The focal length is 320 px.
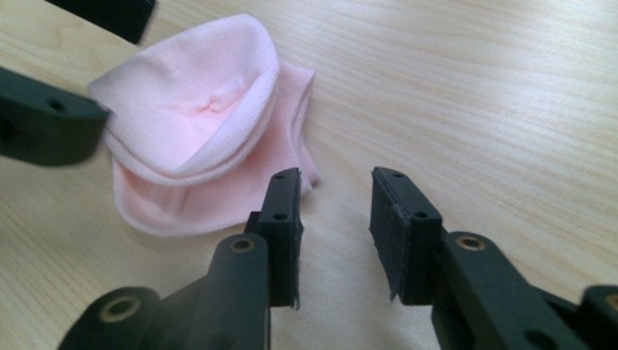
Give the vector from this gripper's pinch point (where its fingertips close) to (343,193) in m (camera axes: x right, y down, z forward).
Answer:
(0.005, 0.001, 0.017)

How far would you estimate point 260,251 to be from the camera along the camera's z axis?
2.48 inches

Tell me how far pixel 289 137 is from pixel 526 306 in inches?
4.00

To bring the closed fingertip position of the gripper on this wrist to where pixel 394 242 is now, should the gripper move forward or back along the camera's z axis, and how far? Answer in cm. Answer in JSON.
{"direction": "back", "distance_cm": 3.5}

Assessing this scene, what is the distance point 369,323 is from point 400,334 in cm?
1.0

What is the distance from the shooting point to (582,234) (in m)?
0.116

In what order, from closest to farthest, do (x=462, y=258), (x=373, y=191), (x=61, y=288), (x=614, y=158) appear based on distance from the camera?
(x=462, y=258) < (x=373, y=191) < (x=61, y=288) < (x=614, y=158)

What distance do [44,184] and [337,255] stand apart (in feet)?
0.430

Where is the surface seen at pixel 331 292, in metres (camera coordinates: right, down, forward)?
(0.008, 0.040, 0.109)

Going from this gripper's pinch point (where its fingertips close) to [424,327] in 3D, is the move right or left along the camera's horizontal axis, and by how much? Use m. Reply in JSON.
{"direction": "right", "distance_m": 0.029}

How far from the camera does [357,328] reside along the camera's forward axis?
0.335ft

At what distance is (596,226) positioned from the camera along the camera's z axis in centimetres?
11.7

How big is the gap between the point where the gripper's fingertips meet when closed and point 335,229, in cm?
1.7

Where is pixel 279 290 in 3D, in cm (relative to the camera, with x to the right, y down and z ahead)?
(-0.7, 2.6, 7.0)

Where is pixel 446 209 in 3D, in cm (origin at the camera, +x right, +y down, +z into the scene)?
(5.4, 1.4, 12.4)

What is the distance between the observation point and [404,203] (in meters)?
0.076

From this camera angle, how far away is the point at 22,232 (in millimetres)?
126

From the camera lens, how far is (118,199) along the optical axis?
11.6cm

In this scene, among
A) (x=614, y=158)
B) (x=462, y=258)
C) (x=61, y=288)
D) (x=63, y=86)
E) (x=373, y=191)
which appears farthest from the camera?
(x=63, y=86)

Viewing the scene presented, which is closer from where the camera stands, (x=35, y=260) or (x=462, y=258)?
(x=462, y=258)

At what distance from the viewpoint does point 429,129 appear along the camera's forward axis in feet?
0.480

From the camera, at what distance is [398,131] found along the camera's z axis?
5.75 inches

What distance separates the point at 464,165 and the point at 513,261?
0.139ft

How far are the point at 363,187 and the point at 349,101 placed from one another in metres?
0.050

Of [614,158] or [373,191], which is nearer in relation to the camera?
[373,191]

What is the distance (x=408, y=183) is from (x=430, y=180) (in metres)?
0.052

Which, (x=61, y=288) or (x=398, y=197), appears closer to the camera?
(x=398, y=197)
